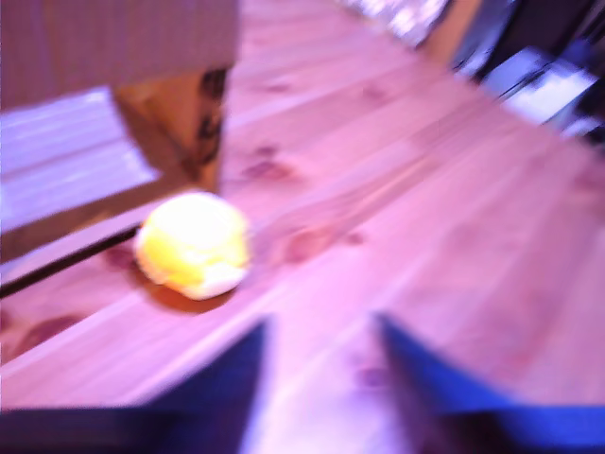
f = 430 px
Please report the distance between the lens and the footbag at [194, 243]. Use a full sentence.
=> Seen from the camera, the footbag at [194, 243] lies at a depth of 21.2 cm.
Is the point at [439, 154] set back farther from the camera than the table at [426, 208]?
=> Yes
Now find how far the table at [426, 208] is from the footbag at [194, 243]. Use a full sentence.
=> The direct distance between the footbag at [194, 243] and the table at [426, 208] works out to 20.0 cm.
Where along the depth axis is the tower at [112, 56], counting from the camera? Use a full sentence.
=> The distance between the lens and the tower at [112, 56] is 18.1 cm.
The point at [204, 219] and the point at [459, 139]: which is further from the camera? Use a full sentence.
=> Given the point at [204, 219] and the point at [459, 139], the farther one from the lens is the point at [459, 139].
